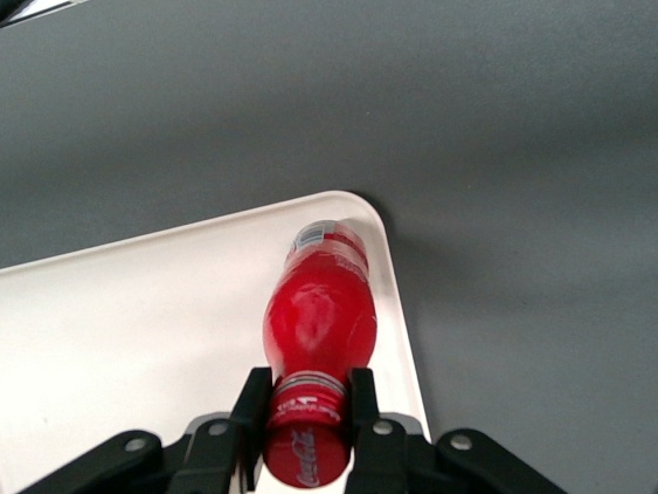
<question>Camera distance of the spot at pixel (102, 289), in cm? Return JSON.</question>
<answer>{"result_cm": 34.7}</answer>
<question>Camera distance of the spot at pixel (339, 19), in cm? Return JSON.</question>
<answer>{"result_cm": 30.2}</answer>
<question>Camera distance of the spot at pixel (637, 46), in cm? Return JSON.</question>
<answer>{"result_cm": 27.9}</answer>
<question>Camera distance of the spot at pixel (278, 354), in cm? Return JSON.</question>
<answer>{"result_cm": 16.3}</answer>
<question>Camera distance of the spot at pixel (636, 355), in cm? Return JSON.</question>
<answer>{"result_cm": 30.0}</answer>
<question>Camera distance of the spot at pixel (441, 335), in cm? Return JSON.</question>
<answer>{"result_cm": 31.7}</answer>
